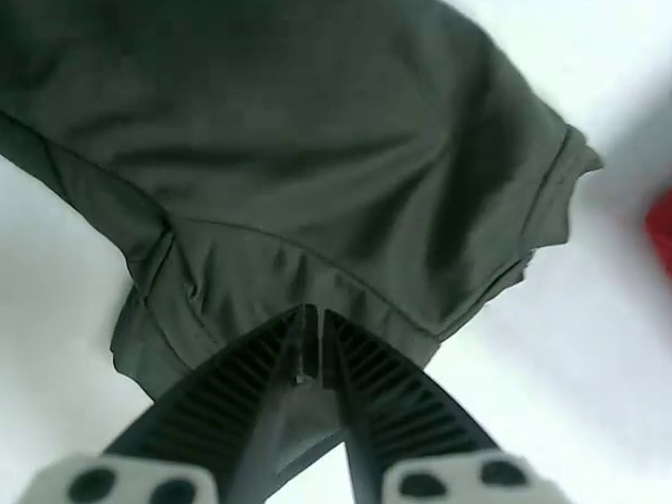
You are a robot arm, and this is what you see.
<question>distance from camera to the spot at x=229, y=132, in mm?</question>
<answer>211</answer>
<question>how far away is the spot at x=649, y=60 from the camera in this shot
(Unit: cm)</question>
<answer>21.1</answer>
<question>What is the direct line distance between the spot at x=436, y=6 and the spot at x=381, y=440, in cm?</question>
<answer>17.7</answer>
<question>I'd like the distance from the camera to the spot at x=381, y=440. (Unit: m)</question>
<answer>0.086</answer>
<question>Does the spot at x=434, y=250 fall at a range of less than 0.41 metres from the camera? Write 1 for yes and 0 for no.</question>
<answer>1</answer>
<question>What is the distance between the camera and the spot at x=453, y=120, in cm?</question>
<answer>21.3</answer>
